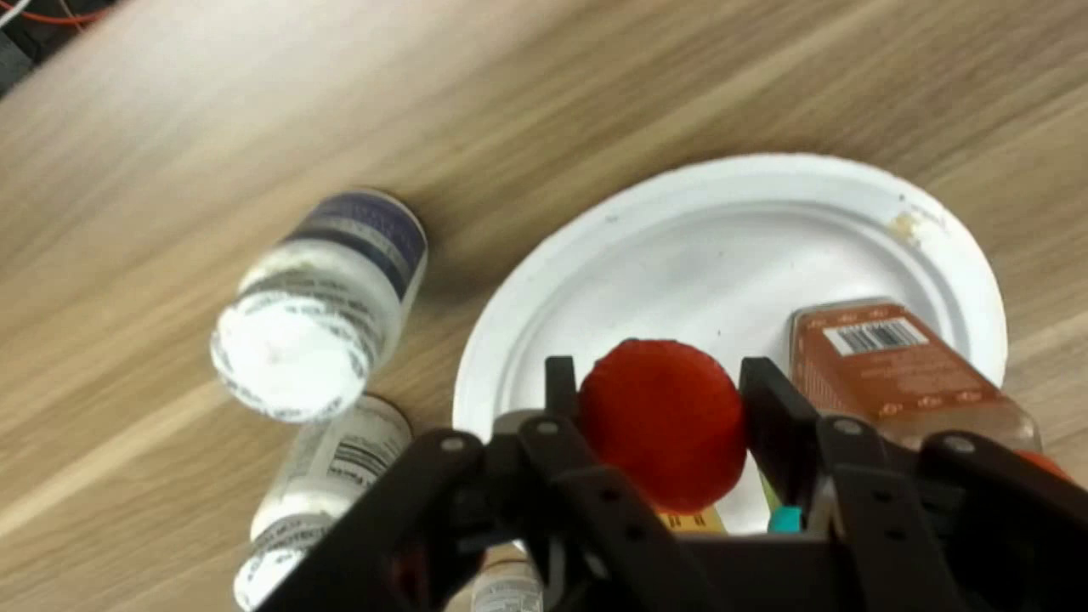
A hand reaching in from which edge of the photo is less likely to knock the white plate at (750, 236), left or right? Format: JSON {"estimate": "left"}
If you trim the photo inward from its left edge, which gets cut off first, the red ball or the bottle at (311, 324)? Format: JSON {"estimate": "the bottle"}
Which of the bottle at (311, 324) or the red ball would a right-to-left scan of the image pass over first? Format: JSON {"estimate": "the red ball"}
